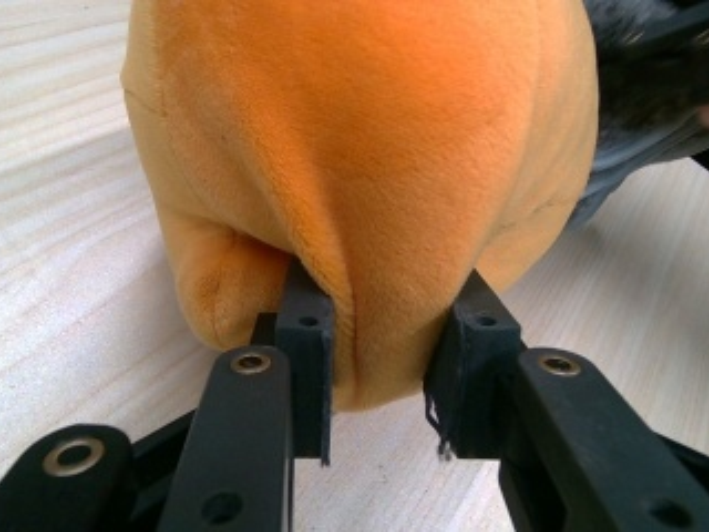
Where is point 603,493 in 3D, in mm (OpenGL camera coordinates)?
(25, -22, -48)

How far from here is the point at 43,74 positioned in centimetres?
17.5

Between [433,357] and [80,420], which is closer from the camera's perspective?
[433,357]

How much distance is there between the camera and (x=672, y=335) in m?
0.223

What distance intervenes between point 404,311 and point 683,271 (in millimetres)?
239

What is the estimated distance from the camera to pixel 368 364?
91 mm

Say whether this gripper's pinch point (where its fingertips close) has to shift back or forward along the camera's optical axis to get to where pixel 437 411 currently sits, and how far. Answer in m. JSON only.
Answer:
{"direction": "back", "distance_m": 0.028}

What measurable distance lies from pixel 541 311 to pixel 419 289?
5.37 inches

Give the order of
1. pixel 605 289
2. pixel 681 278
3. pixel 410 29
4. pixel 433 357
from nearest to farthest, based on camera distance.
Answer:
1. pixel 410 29
2. pixel 433 357
3. pixel 605 289
4. pixel 681 278

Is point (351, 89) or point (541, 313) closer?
point (351, 89)

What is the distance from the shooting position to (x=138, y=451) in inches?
2.41

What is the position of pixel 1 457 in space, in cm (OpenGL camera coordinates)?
(-8.0, -4.4, -10.5)

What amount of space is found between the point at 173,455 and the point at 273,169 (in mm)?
45

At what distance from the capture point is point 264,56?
71 mm

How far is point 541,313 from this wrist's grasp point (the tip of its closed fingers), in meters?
0.112

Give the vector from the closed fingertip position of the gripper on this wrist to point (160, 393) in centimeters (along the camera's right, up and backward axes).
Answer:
(-5.7, -2.7, -1.2)

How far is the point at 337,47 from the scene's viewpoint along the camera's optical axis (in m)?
0.069

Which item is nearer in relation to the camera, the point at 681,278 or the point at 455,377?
the point at 455,377

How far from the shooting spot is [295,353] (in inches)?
2.98

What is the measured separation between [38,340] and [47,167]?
63 millimetres

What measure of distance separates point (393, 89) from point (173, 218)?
5.6 cm

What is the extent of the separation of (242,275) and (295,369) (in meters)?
0.028

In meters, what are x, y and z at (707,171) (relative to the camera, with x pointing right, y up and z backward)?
(0.252, 0.067, -0.351)

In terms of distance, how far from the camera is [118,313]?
0.134 m

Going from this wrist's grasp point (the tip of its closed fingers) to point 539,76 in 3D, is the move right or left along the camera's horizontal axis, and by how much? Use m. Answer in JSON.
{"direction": "right", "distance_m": 0.028}

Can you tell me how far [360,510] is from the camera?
0.128 m

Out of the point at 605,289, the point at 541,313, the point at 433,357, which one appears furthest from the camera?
the point at 605,289
